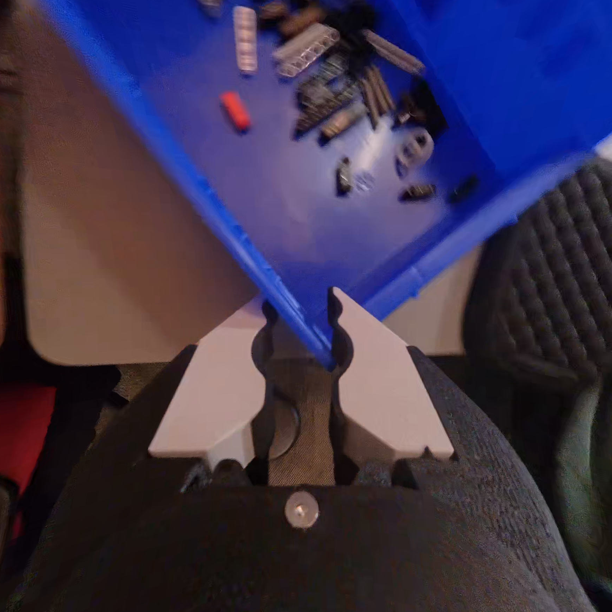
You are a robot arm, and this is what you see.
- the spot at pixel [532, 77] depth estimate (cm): 16.7
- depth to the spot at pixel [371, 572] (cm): 4.1
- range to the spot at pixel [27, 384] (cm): 33.4
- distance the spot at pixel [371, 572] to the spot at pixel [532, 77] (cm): 24.2
